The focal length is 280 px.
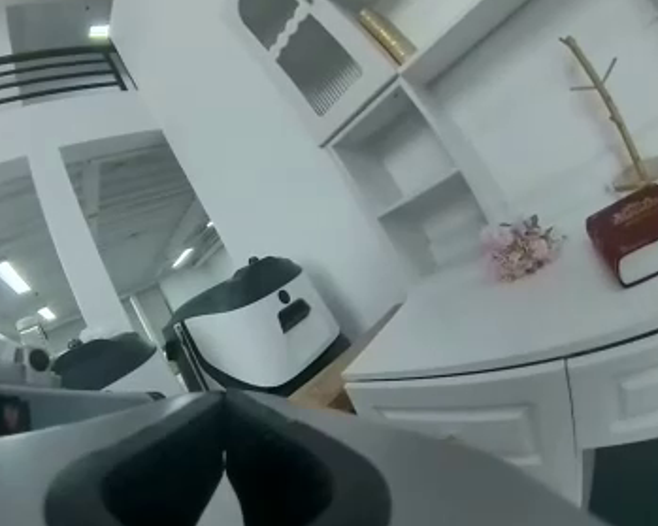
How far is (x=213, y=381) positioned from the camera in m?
0.941

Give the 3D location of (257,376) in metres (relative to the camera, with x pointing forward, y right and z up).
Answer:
(0.892, -0.219, -0.378)

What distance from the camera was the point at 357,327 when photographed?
134.5 centimetres

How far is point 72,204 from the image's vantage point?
115.3cm

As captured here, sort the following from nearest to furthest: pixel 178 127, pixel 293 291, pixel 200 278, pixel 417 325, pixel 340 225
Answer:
pixel 417 325
pixel 293 291
pixel 340 225
pixel 178 127
pixel 200 278

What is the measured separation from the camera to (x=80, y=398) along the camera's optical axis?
96mm

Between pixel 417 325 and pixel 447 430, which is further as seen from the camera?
pixel 417 325

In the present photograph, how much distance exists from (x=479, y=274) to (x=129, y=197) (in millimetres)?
3242

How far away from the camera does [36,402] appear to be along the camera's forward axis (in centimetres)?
8.2

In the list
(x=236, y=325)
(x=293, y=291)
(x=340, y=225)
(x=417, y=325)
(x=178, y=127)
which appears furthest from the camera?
(x=178, y=127)

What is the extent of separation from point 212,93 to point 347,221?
104.6 cm

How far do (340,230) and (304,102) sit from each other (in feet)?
1.888

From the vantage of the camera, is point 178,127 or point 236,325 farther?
point 178,127

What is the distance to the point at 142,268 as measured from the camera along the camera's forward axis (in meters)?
4.238

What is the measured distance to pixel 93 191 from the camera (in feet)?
6.238

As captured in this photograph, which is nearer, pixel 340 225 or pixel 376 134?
pixel 376 134

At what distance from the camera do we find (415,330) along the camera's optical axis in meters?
0.625

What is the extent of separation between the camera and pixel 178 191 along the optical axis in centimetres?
325.6

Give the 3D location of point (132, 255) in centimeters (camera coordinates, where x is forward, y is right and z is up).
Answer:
(391.0, -316.4, 11.3)

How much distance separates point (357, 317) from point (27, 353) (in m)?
1.270

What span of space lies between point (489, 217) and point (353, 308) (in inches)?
30.62

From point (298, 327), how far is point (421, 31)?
1.037 meters

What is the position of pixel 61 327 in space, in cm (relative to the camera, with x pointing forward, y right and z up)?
(337.4, -443.1, -119.6)
